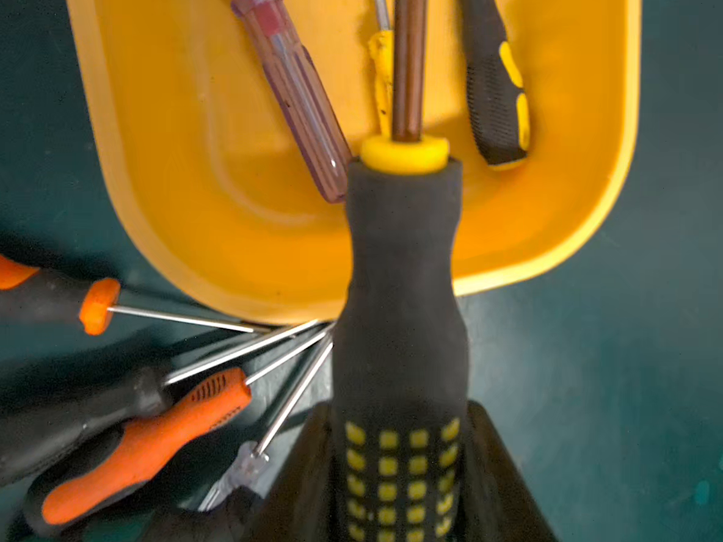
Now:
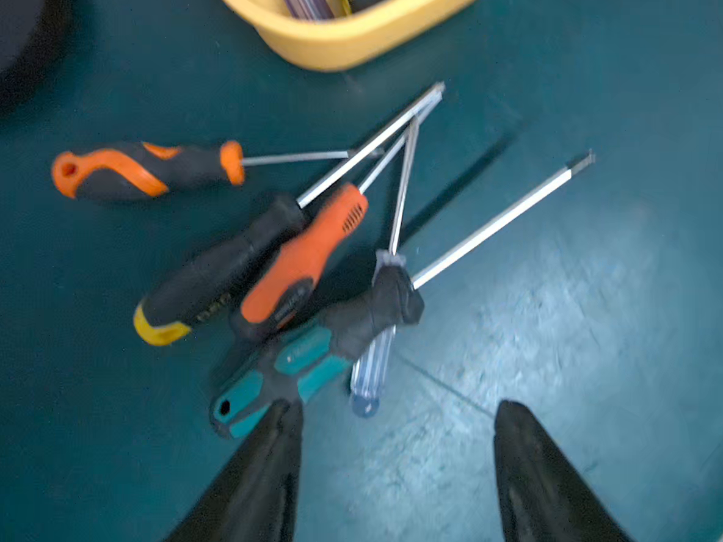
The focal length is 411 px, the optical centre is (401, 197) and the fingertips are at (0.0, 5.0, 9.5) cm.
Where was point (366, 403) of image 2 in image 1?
out of view
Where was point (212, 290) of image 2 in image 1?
[10, 471]
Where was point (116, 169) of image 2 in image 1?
out of view
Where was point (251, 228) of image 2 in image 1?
[93, 398]
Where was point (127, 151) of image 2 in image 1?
out of view
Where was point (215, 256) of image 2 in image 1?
[28, 426]
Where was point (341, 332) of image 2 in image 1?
out of view
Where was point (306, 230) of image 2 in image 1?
[161, 420]
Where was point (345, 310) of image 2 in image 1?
out of view
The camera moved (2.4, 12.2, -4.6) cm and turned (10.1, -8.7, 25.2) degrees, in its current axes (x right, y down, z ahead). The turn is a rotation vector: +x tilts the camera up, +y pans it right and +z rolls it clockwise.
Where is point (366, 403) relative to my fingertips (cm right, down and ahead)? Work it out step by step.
Match in image 1: out of view, so can't triangulate
Estimated depth ≈ 20.1 cm
Right of the camera ≈ -1.7 cm
Down from the camera ≈ 9.5 cm
Offset = (right, down, depth) - fingertips = (-1.7, 9.5, 20.1) - (0.0, 5.0, 9.5) = (-1.7, 4.5, 10.6) cm
Between the fingers? no
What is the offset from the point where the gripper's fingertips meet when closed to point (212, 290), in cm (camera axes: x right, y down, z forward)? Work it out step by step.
Match in image 1: (10, 471)
Lens distortion: small
Corrected for the turn = (10, 471) rotated by (-10.1, 8.7, -25.2) degrees = (229, 696)
Parallax in y = 696 - 290 = 406 px
Pixels from centre = 696 - 197 = 499 px
Depth = (focal length · move down - pixels from centre · move ahead) / parallax = (411 · 12.2 - 499 · (-4.6)) / 406 = (5014.2 - (-2295.4)) / 406 = 7309.6 / 406 = 18.0 cm
Right of the camera ≈ -8.3 cm
Down from the camera ≈ 3.8 cm
Offset = (right, down, depth) - fingertips = (-8.3, 3.8, 18.0) - (0.0, 5.0, 9.5) = (-8.3, -1.2, 8.5) cm
Between the fingers? no
